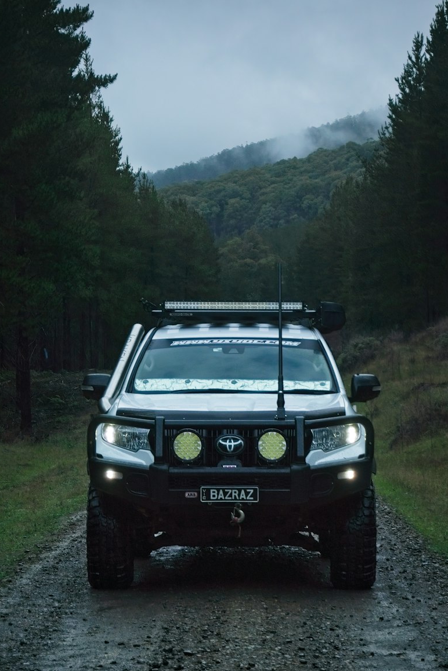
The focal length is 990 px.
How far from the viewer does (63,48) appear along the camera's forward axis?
32.6m

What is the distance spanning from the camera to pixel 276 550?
10.1 meters

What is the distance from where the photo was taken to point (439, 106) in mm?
47735

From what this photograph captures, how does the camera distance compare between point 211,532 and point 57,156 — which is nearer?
point 211,532

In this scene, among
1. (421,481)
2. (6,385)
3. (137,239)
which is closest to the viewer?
(421,481)

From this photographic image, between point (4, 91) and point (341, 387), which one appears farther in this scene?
point (4, 91)

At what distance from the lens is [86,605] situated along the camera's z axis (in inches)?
291

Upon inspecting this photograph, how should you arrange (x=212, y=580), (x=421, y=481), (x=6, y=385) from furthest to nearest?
(x=6, y=385), (x=421, y=481), (x=212, y=580)

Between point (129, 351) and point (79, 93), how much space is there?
2516 cm

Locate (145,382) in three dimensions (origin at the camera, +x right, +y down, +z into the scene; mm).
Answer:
(-705, 422, 8928)

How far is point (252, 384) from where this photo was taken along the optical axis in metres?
8.72

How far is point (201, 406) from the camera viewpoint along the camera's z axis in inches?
311

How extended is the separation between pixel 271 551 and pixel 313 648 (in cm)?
391

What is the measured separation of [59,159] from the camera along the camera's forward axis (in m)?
29.6

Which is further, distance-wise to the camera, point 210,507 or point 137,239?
point 137,239

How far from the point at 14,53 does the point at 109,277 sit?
1237 inches

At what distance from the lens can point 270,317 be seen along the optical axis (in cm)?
1006

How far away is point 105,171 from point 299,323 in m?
46.7

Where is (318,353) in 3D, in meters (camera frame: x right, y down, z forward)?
(0.90, 0.17, 9.42)

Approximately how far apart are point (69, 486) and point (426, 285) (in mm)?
38996

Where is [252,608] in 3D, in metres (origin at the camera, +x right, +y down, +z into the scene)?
(0.21, 2.00, 7.22)

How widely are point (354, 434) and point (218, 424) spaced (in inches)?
44.9

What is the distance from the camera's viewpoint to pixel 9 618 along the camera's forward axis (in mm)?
6984
